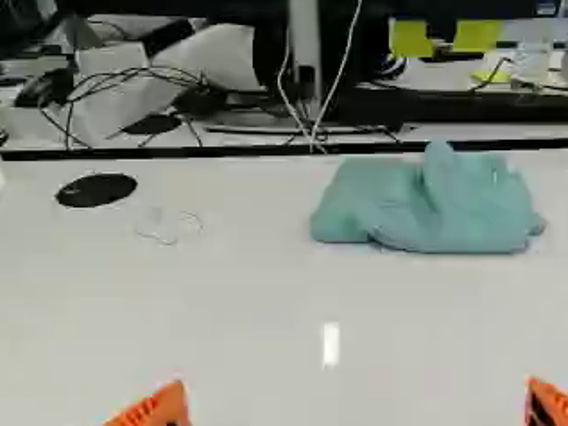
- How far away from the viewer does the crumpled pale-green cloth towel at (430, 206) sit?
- 17.5 in
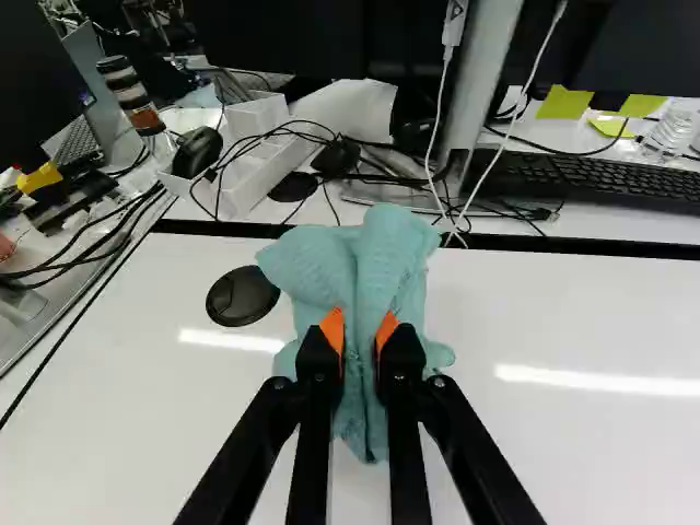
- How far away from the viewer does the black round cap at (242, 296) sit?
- 12.4 in
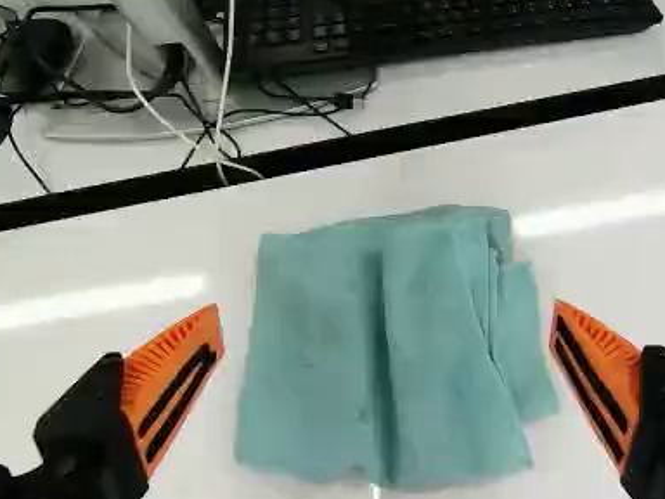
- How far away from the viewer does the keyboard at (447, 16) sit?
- 15.3 in
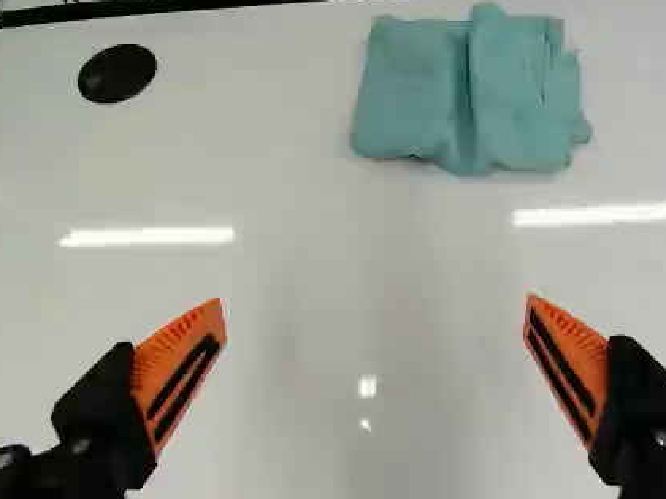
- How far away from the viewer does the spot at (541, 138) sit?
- 13.3 in
